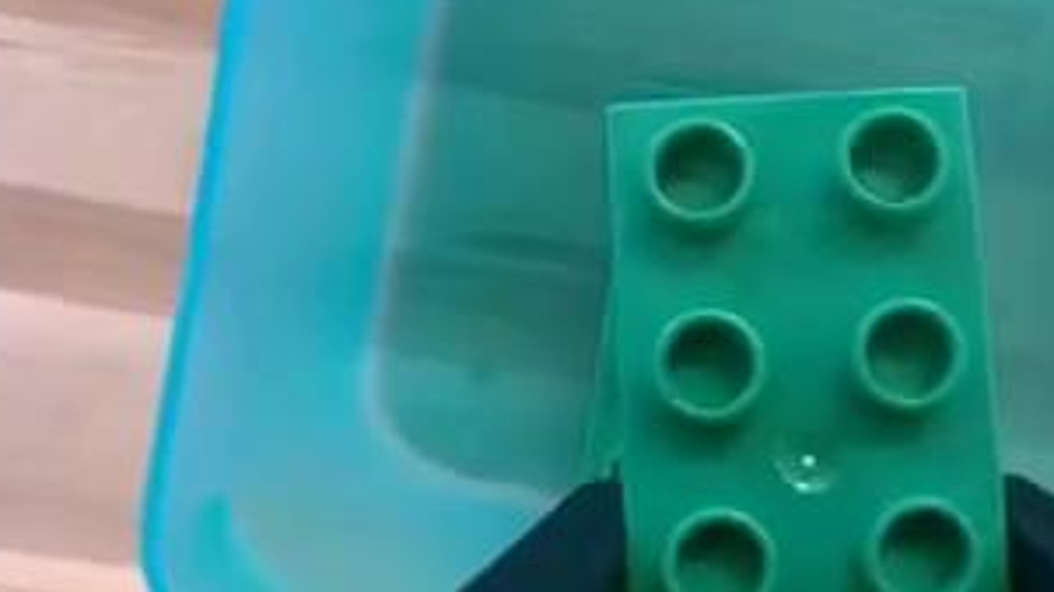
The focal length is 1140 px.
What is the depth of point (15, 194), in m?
0.182
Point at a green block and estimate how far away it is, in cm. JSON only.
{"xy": [800, 348], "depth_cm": 9.6}
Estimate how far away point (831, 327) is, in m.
0.096
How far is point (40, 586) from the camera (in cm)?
19.2
